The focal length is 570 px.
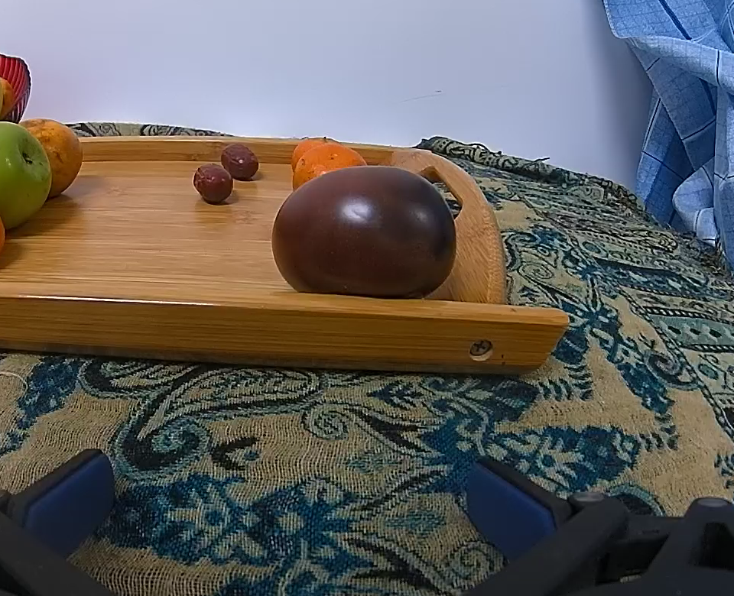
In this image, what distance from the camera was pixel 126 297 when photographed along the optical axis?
174mm

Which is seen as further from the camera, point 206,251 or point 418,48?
point 418,48

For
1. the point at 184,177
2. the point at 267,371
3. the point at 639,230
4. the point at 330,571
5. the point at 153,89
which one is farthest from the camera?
the point at 153,89

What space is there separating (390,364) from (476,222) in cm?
8.6

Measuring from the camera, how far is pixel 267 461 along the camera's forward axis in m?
0.158

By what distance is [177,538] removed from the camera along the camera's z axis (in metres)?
0.130

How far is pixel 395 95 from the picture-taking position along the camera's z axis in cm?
68.0

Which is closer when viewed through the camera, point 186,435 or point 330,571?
point 330,571

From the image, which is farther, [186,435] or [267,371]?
[267,371]

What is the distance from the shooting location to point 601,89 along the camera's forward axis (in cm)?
69.1

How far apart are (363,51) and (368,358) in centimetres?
56.0

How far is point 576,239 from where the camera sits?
35.5cm

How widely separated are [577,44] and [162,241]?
63.2 centimetres

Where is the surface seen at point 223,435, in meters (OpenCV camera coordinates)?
(-0.042, 0.041, 0.163)

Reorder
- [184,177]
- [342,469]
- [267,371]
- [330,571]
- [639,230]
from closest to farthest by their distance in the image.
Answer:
1. [330,571]
2. [342,469]
3. [267,371]
4. [184,177]
5. [639,230]

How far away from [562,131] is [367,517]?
688 mm

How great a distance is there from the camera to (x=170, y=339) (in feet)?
0.604

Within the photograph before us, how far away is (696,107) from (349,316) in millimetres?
655

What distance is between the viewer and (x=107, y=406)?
0.547 feet

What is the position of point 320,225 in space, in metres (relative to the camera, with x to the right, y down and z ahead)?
(-0.015, -0.024, 0.188)

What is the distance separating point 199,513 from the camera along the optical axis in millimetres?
138

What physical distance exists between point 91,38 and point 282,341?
62.9cm

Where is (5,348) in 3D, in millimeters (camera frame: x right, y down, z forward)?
(-135, 18, 183)
